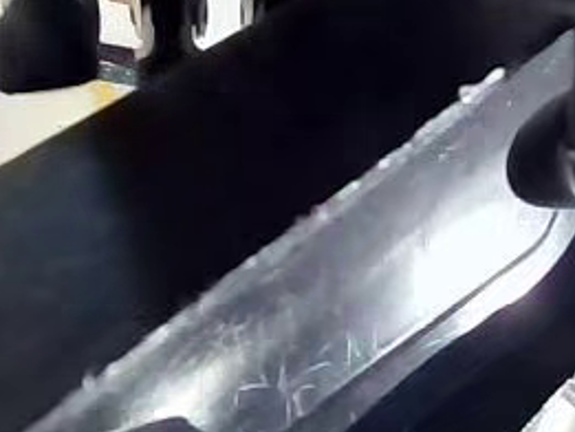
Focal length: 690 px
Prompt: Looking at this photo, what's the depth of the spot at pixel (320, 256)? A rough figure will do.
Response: Depth: 15cm.

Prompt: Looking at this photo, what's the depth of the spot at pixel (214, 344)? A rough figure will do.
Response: Depth: 14cm.

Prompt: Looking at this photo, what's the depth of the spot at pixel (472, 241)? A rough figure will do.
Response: Depth: 20cm.

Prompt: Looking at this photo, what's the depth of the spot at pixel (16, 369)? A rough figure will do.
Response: Depth: 9cm.

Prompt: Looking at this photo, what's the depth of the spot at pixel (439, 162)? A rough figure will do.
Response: Depth: 16cm.

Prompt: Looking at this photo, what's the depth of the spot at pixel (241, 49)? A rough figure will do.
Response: Depth: 13cm.

